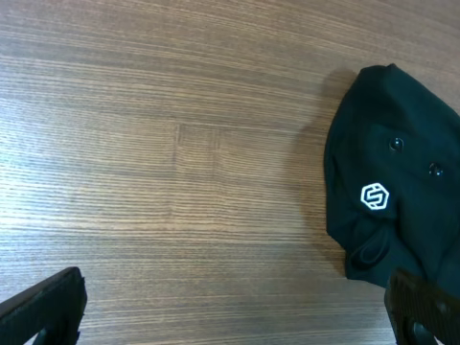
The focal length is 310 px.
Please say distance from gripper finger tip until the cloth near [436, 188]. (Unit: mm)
about 255 millimeters
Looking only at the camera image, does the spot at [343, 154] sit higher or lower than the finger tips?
higher
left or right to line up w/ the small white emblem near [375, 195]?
right
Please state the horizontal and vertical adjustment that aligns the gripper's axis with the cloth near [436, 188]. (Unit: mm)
right 178 millimeters / down 61 millimeters
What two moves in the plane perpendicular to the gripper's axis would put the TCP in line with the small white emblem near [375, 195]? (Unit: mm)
right 121 millimeters / down 65 millimeters
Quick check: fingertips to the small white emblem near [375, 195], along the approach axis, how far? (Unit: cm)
about 16.6 centimeters
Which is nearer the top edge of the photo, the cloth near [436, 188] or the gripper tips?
the cloth near [436, 188]
